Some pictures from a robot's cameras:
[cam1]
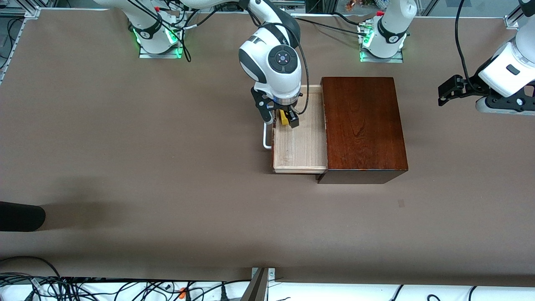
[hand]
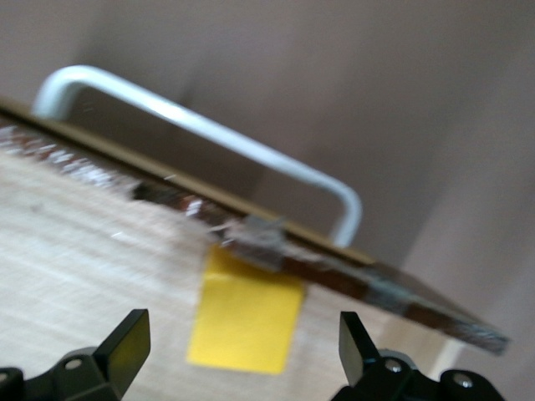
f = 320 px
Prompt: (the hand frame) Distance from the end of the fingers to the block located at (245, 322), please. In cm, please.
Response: 0.3

